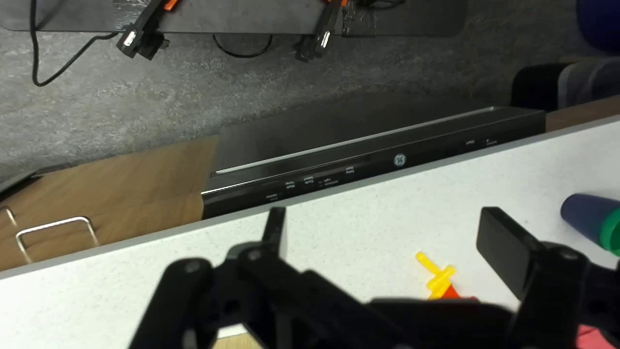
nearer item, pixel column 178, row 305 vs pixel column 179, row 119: Pixel column 178, row 305.
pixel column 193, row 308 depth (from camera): 91 mm.
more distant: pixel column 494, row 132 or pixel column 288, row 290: Pixel column 494, row 132.
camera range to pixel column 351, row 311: 83 mm.
